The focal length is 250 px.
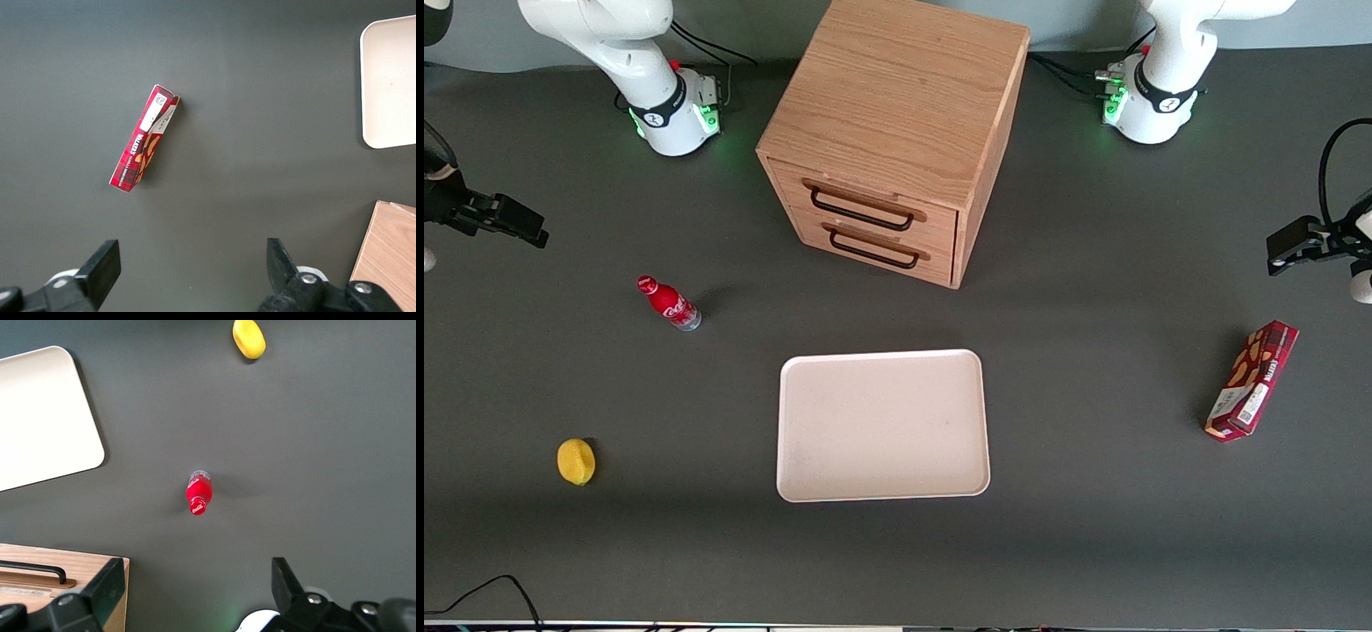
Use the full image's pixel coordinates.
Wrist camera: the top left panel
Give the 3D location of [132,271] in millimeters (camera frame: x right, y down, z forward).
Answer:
(-190, 277, 621)

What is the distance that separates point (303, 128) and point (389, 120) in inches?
7.60

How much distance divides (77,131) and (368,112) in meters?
0.652

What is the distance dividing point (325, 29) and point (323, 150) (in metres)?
0.258

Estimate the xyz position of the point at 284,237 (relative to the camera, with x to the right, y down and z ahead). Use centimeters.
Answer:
(18.3, 18.9, 61.3)

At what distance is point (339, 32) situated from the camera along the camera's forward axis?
1.738 ft

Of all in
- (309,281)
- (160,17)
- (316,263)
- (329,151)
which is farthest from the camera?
(316,263)

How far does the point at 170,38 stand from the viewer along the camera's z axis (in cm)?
53.1

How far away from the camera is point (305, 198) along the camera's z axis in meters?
0.592

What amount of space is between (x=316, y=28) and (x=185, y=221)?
51.7 centimetres

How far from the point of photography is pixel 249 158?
576mm

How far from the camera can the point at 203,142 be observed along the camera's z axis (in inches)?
22.48

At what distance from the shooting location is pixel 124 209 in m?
0.595

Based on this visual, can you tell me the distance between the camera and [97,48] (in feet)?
1.750

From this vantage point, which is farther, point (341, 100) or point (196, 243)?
point (196, 243)

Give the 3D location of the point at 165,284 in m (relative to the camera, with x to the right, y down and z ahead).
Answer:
(-0.110, 0.313, 0.629)

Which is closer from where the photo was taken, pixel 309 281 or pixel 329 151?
pixel 309 281

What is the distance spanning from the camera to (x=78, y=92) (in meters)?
0.551

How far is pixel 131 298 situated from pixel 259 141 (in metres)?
0.505

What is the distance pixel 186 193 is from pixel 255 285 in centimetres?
29.4

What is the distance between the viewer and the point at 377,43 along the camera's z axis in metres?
0.533

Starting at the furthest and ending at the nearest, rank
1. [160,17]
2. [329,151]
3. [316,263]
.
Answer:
1. [316,263]
2. [329,151]
3. [160,17]

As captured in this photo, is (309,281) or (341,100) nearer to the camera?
(309,281)
